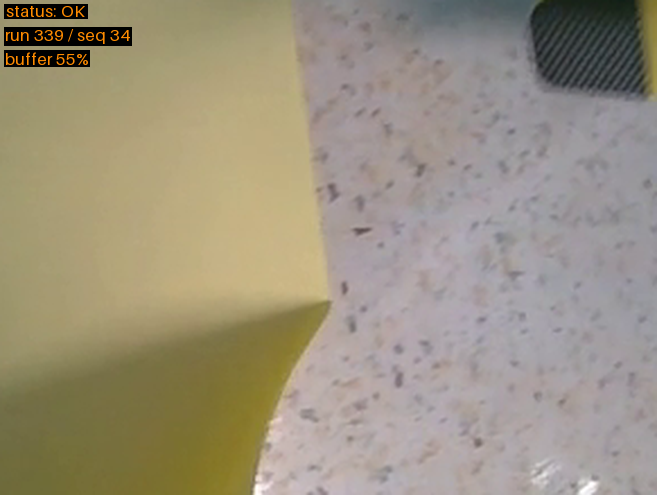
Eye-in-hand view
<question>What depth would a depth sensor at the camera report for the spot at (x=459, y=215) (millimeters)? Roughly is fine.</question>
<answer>192 mm.</answer>
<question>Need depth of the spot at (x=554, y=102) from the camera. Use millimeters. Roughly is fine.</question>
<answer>215 mm.</answer>
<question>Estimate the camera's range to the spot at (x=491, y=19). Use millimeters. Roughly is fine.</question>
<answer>202 mm.</answer>
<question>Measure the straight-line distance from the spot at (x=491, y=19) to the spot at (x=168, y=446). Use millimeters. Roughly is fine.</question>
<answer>120 mm.</answer>
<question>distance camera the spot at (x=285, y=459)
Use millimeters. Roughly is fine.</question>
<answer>159 mm.</answer>
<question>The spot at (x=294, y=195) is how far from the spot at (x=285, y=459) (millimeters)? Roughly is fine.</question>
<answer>48 mm.</answer>
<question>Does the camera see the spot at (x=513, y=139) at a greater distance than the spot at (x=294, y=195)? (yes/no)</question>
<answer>Yes.</answer>
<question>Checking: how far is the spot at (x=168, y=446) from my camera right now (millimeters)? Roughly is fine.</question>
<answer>143 mm.</answer>
